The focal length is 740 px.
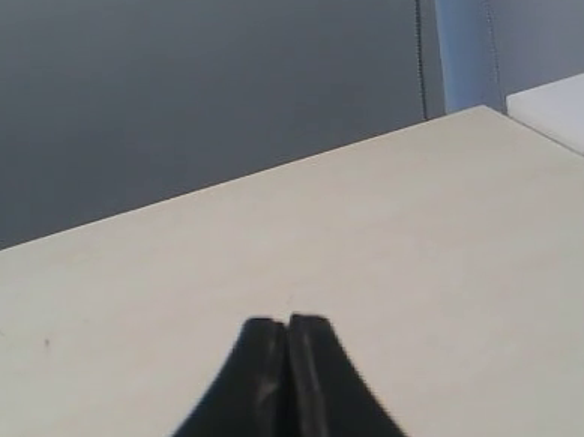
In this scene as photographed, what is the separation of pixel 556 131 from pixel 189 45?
0.47 meters

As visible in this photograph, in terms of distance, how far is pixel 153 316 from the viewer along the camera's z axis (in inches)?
20.58

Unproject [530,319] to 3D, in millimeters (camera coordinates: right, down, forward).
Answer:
(139, 58, 436)

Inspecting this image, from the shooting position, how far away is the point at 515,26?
93.4 cm

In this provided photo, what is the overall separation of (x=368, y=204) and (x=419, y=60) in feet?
1.58

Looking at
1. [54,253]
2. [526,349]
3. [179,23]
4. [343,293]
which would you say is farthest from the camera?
[179,23]

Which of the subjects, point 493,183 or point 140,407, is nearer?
point 140,407

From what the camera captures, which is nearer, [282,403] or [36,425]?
[282,403]

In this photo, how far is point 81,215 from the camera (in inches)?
37.40

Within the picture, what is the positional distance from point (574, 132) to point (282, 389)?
575mm

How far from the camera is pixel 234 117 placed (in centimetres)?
95.8

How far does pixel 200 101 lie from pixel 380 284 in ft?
1.68

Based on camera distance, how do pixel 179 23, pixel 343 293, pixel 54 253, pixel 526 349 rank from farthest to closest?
1. pixel 179 23
2. pixel 54 253
3. pixel 343 293
4. pixel 526 349

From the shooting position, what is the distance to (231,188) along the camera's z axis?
0.66 meters

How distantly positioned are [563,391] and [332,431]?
13.27 inches

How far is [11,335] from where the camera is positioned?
54.2 cm

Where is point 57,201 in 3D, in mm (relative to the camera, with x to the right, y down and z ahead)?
(-294, -21, 933)

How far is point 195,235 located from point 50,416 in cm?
19.6

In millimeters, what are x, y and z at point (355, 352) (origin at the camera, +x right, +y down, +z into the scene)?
(37, 79, 444)

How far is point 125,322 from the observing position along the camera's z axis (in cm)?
52.3

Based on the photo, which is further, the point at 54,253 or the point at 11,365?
the point at 54,253

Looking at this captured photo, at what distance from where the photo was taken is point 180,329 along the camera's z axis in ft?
1.65

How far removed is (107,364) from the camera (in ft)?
1.60
